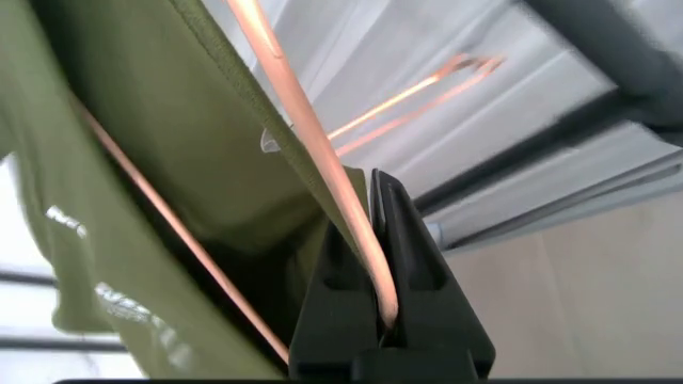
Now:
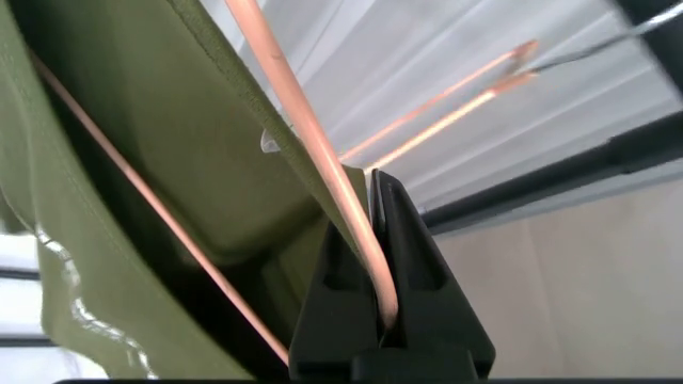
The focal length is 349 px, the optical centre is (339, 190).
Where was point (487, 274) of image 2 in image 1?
[501, 288]
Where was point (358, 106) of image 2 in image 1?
[366, 120]
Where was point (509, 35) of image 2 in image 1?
[509, 48]
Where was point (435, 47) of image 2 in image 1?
[438, 62]
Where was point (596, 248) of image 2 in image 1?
[612, 258]
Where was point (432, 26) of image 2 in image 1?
[434, 42]
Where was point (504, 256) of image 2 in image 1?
[518, 269]
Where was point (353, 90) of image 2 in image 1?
[362, 105]
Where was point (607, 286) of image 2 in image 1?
[626, 298]
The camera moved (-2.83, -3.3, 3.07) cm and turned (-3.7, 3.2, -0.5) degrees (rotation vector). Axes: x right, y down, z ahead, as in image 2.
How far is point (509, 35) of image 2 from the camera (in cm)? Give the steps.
Match in image 1: (509, 48)
Lens distortion: small
Corrected for the turn = (509, 48) rotated by (3.7, -3.2, 0.5) degrees = (491, 26)
Parallax in x = 491 - 509 = -18 px
Pixels from centre = 491 - 339 = 152 px
Depth = (focal length · move right - pixels from centre · move ahead) / parallax = (349 · (-2.83) - 152 · 3.07) / (-18) = (-987.67 - 466.64) / (-18) = -1454.31 / (-18) = 80.8 cm
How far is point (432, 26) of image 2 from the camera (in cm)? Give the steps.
Match in image 1: (434, 42)
Lens distortion: small
Corrected for the turn = (434, 42) rotated by (3.7, -3.2, 0.5) degrees = (417, 18)
Parallax in x = 417 - 432 = -15 px
Pixels from centre = 417 - 339 = 78 px
Depth = (focal length · move right - pixels from centre · move ahead) / parallax = (349 · (-2.83) - 78 · 3.07) / (-15) = (-987.67 - 239.46) / (-15) = -1227.13 / (-15) = 81.8 cm
